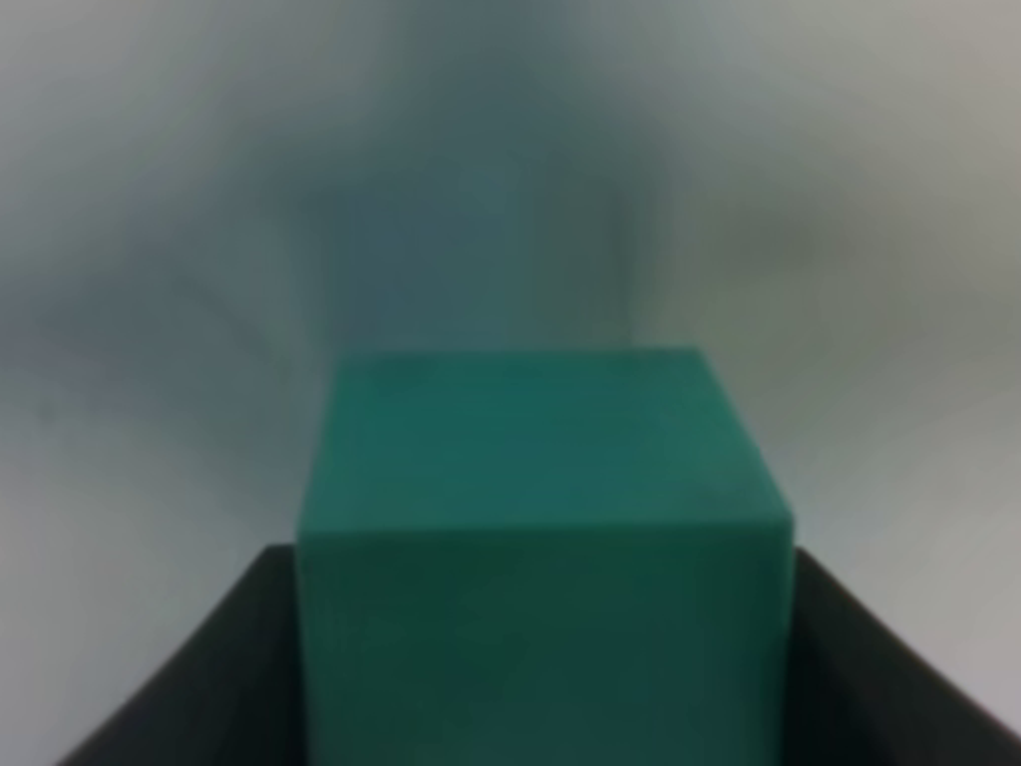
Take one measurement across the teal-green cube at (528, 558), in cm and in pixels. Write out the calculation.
Actual span ≈ 4.2 cm
Edge pixels: (300, 558), (790, 558)
Span in the image = 790 - 300 = 490 px
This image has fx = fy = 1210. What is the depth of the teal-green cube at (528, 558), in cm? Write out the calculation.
Depth = focal length · actual span / span in the image = 1210 · 4.2 / 490 = 10.4 cm
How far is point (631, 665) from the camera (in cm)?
10.3
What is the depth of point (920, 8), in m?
0.138
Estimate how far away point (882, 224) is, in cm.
14.6
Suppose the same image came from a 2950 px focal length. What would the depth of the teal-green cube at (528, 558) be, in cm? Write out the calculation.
Depth = focal length · actual span / span in the image = 2950 · 4.2 / 490 = 25.3 cm
